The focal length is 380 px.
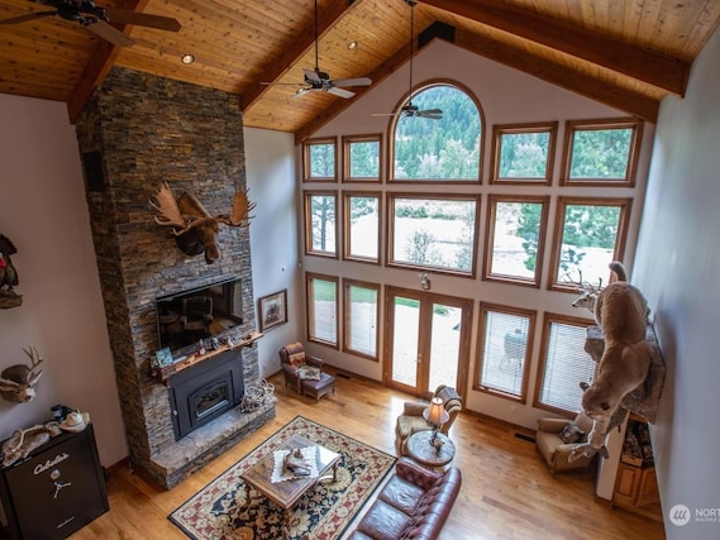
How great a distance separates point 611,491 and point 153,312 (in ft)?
22.8

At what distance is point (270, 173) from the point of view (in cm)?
790

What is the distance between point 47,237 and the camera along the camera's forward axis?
496 centimetres

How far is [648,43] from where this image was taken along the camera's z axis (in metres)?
3.57

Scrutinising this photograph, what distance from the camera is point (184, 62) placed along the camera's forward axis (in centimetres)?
510

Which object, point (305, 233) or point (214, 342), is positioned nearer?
point (214, 342)

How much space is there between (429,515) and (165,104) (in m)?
6.17

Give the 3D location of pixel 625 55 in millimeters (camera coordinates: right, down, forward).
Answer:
(2801, -2265, 3898)

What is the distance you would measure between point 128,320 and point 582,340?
22.7ft

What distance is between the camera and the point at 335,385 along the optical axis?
27.5 ft

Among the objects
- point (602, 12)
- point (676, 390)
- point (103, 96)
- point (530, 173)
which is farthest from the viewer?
point (530, 173)

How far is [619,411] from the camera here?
306 centimetres

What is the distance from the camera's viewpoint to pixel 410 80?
22.2 ft

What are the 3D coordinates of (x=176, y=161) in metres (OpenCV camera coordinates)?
(-2.69, -1.60, 5.60)

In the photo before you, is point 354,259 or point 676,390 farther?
point 354,259

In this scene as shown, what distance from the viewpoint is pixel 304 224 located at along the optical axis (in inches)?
344

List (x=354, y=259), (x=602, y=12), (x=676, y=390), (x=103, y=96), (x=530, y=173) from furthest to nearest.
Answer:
(x=354, y=259)
(x=530, y=173)
(x=103, y=96)
(x=602, y=12)
(x=676, y=390)

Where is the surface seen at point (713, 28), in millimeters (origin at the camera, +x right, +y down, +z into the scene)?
(2579, -1764, 2688)

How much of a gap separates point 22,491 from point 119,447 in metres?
1.53

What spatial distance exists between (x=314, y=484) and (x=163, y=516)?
2072 millimetres

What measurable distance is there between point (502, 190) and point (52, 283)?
675cm

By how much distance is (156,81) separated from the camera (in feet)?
17.1

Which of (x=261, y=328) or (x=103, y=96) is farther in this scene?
(x=261, y=328)
